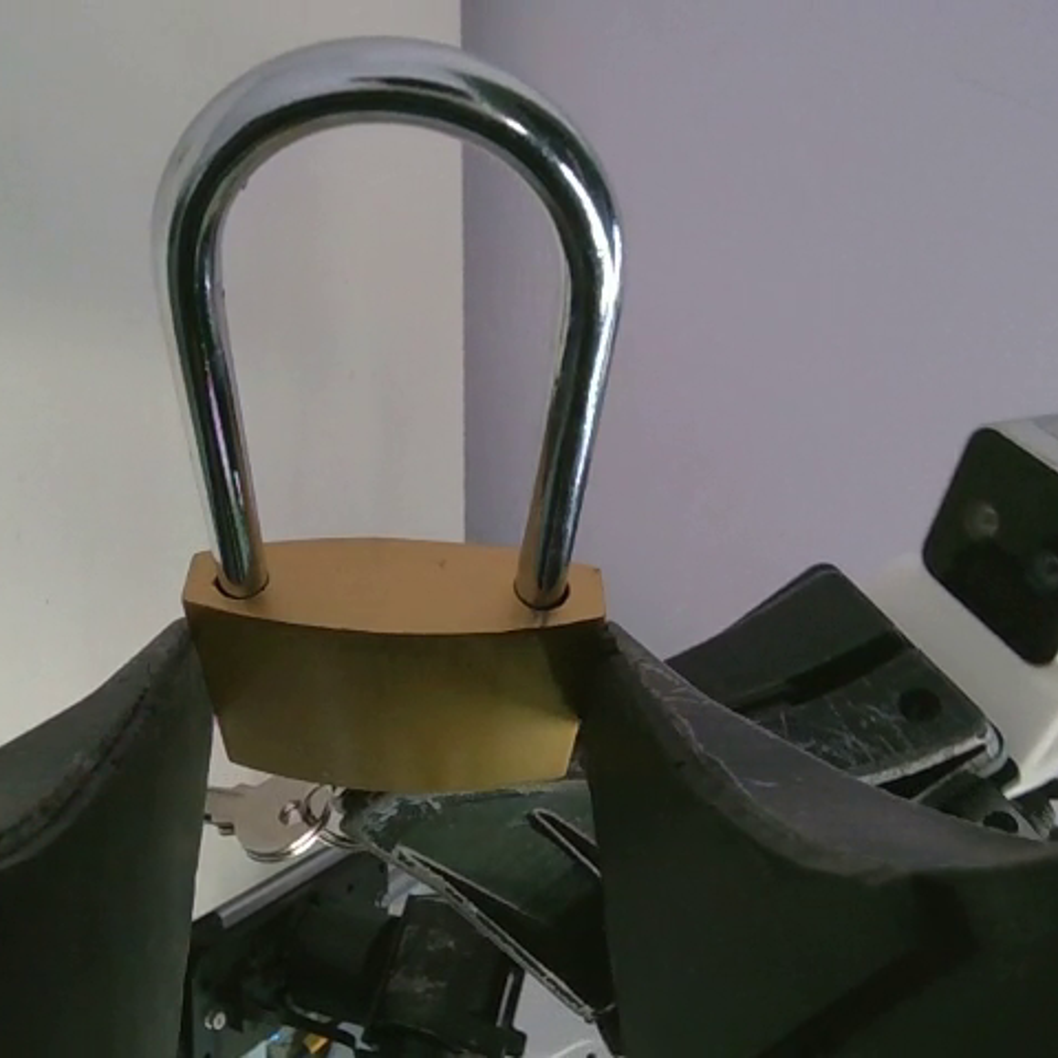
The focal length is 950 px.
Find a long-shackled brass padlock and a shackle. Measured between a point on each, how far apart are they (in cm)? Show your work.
Long-shackled brass padlock: pixel (391, 649), depth ≈ 12.2 cm
Shackle: pixel (371, 78), depth ≈ 8.7 cm
Difference across the image ≈ 5.7 cm
Depth difference = 12.2 − 8.7 = 3.5 cm
Distance = √(difference across the image² + depth difference²) = √(5.7² + 3.5²) = 6.7 cm
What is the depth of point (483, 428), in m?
0.82
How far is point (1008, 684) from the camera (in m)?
0.20
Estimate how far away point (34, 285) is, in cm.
40.7
